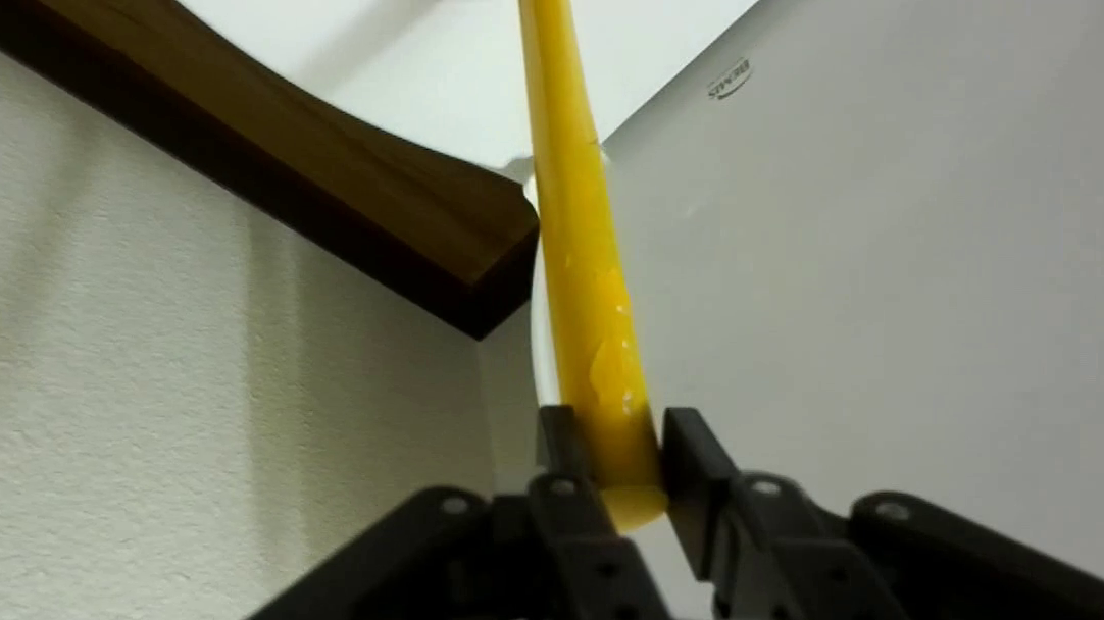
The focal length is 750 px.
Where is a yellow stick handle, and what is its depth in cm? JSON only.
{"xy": [598, 365], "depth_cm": 17.4}
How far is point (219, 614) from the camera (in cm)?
54.0
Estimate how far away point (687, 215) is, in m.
0.42
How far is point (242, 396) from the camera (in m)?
0.68
